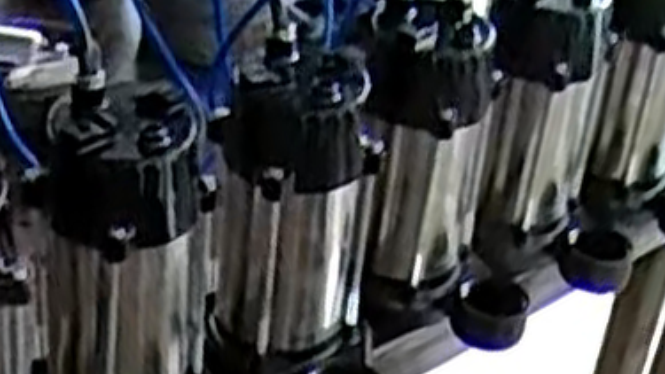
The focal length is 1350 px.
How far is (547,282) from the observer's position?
1.112 meters

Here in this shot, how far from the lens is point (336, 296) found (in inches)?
37.07

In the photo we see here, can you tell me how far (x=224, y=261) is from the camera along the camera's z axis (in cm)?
94.0

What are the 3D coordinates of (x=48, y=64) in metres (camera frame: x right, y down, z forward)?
(-0.252, -0.109, 1.202)

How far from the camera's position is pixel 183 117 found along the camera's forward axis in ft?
2.599

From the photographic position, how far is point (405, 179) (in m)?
0.960

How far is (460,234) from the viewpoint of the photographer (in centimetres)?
102.6

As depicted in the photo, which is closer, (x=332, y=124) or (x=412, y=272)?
(x=332, y=124)

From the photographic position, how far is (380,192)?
960mm

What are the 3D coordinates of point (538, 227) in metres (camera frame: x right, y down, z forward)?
(0.165, 0.033, 1.081)

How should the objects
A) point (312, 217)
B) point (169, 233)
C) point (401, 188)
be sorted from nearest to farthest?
point (169, 233), point (312, 217), point (401, 188)

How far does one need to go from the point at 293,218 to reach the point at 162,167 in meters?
0.124

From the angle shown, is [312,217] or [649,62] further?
[649,62]

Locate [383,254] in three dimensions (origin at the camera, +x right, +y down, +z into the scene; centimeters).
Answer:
(3.8, 5.0, 100.0)

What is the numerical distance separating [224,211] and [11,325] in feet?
0.654

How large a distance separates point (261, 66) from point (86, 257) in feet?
0.560

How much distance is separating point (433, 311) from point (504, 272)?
0.244 ft

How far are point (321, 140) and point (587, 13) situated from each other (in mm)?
278

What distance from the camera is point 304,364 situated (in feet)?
3.030

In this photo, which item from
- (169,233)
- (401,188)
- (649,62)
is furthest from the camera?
(649,62)

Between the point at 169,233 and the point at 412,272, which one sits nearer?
the point at 169,233

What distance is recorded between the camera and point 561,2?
99.6 cm

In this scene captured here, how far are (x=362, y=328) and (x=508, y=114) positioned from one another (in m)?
0.226
